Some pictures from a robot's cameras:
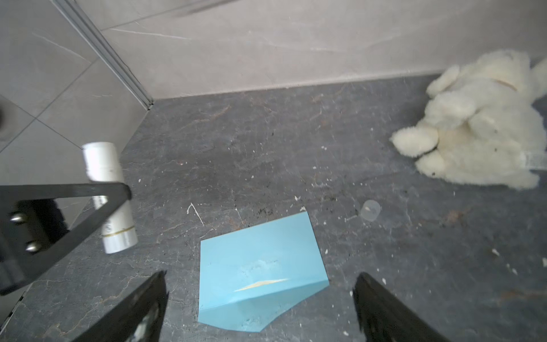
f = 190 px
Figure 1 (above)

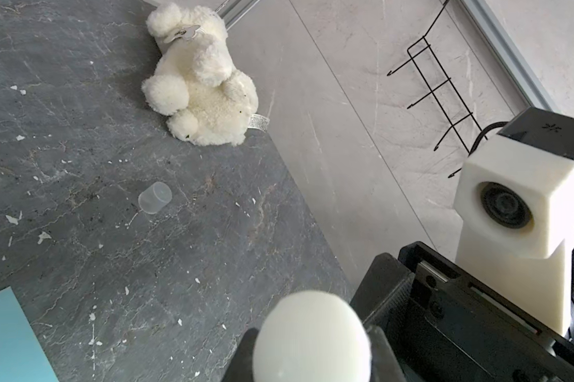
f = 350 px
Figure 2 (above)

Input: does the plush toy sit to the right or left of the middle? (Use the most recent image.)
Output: left
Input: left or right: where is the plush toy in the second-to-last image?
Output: right
